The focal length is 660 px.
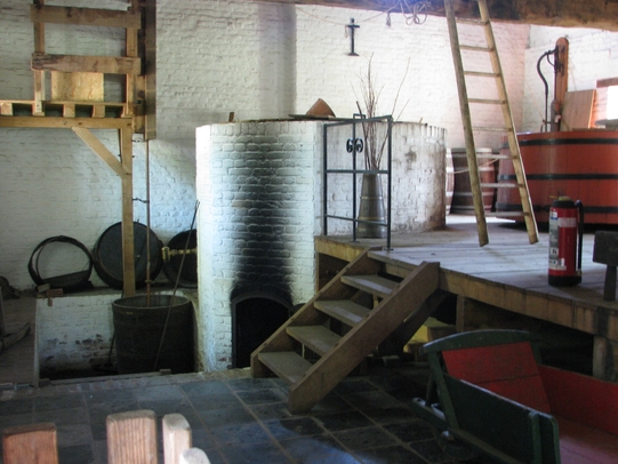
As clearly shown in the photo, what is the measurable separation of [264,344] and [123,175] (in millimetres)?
4293

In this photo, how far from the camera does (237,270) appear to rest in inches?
249

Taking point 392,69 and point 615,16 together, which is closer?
point 615,16

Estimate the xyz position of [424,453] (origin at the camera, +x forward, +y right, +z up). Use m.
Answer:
(3.24, 0.57, -1.09)

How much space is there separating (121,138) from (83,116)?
0.51m

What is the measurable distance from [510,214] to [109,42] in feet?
19.3

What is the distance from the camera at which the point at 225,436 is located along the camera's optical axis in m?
3.48

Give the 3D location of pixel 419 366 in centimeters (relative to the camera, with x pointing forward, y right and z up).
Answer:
(479, 81, -98)

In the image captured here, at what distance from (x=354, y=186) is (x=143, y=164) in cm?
447

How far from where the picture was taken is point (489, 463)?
313cm

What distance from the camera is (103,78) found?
8.61 metres

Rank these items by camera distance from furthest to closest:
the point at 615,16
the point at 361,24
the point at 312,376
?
1. the point at 361,24
2. the point at 615,16
3. the point at 312,376

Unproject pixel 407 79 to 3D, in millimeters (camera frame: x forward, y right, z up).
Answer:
(9811, 1463, 2270)

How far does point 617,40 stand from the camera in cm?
889

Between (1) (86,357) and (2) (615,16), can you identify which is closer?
(2) (615,16)

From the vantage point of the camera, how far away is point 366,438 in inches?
136

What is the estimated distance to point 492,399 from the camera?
2.40 meters

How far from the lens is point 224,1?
9002 millimetres

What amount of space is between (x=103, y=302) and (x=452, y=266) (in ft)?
18.3

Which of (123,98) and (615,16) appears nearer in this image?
(615,16)

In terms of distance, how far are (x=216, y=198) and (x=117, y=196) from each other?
3038 millimetres

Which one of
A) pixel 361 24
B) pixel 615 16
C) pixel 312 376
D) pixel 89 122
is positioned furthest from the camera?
pixel 361 24

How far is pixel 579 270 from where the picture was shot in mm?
3410
